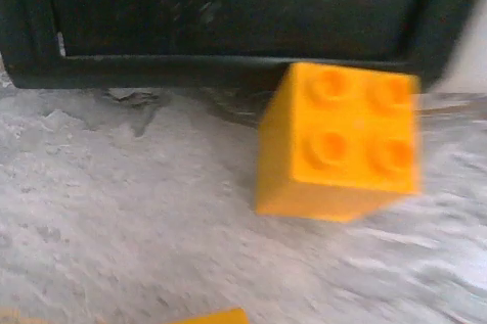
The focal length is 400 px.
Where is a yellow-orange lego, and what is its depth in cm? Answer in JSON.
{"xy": [338, 127], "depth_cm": 9.7}
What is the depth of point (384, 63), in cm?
10.8
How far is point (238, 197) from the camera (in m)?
0.132
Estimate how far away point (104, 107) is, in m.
0.135
